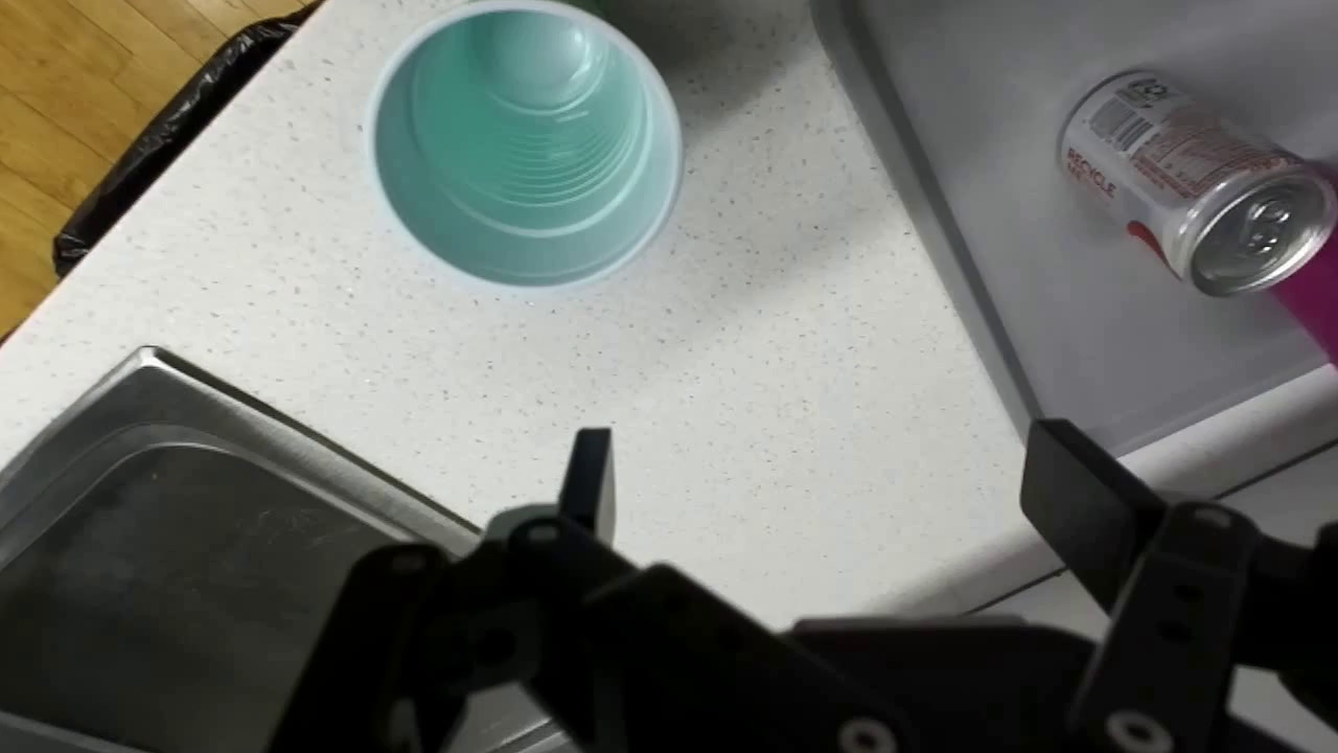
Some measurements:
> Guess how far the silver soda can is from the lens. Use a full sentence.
The silver soda can lies at roughly 11 inches from the camera.
